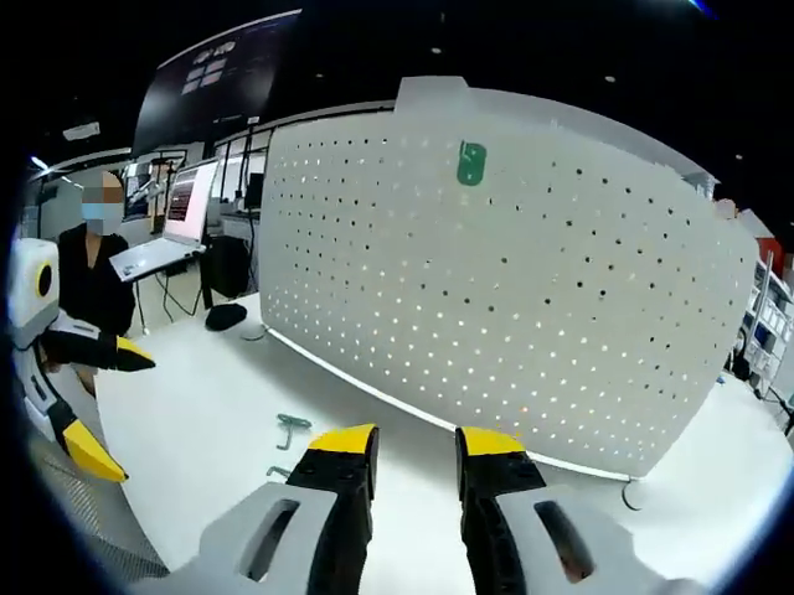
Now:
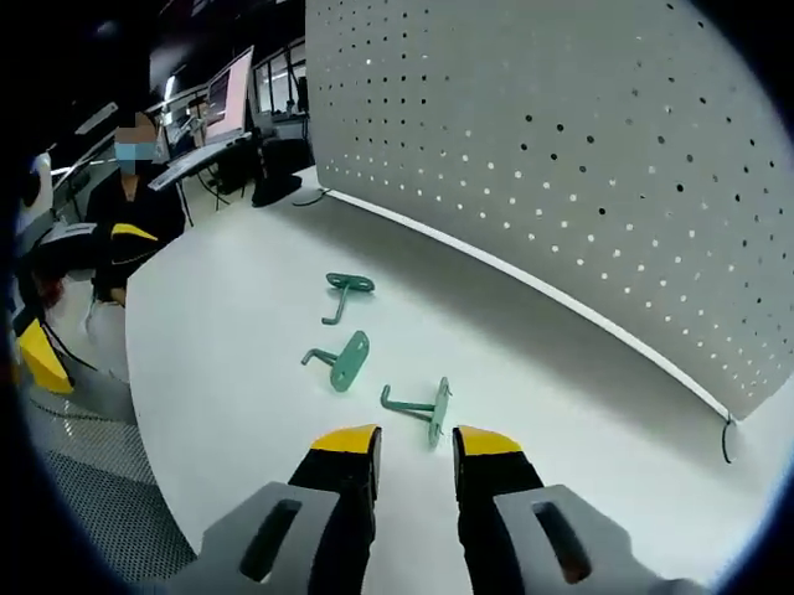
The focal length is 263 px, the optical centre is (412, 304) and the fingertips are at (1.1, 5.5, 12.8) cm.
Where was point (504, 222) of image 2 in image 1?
[439, 378]
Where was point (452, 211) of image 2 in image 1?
[385, 367]
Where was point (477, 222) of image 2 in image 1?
[408, 378]
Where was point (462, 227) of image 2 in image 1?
[392, 382]
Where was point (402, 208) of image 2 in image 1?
[333, 359]
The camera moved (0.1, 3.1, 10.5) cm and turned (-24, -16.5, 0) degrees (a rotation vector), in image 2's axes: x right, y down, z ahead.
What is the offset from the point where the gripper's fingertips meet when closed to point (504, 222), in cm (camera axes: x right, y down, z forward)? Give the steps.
Match in image 1: (439, 378)
Lens distortion: too large to triangulate
Depth by eye ≈ 22.4 cm
Right of the camera ≈ 8.5 cm
Down from the camera ≈ -7.6 cm
From the fingertips = (right, down, depth) - fingertips = (8.5, -7.6, 22.4) - (1.1, 5.5, 12.8) = (7.4, -13.1, 9.6) cm
Is that point where the fingertips would close? no
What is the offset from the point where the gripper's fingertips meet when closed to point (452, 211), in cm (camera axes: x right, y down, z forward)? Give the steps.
Match in image 1: (385, 367)
Lens distortion: too large to triangulate
Depth by eye ≈ 25.7 cm
Right of the camera ≈ 4.1 cm
Down from the camera ≈ -9.6 cm
From the fingertips = (right, down, depth) - fingertips = (4.1, -9.6, 25.7) - (1.1, 5.5, 12.8) = (3.0, -15.1, 12.9) cm
Is that point where the fingertips would close? no
